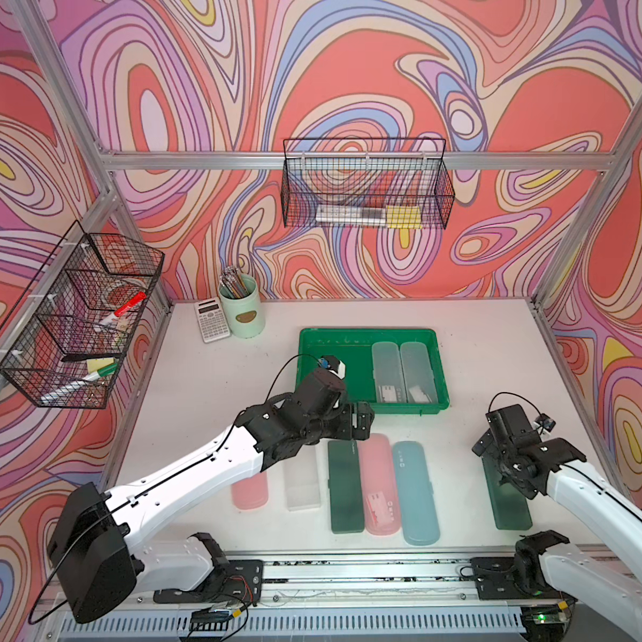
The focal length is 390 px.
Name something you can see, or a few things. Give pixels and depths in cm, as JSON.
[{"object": "teal pencil case", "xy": [419, 516], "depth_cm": 82.2}, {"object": "yellow box in back basket", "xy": [411, 217], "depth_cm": 93.8}, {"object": "pencils in cup", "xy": [231, 280], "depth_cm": 103.9}, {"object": "clear box in back basket", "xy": [345, 215], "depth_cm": 83.5}, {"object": "aluminium mounting rail", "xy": [422, 579], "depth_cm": 76.3}]
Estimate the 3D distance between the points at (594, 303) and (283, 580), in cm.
98.4
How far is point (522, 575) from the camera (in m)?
0.672
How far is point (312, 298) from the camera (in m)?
1.270
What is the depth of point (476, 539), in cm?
81.0
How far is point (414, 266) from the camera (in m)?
1.184
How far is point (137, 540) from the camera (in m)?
0.418
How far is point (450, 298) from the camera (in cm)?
126.9
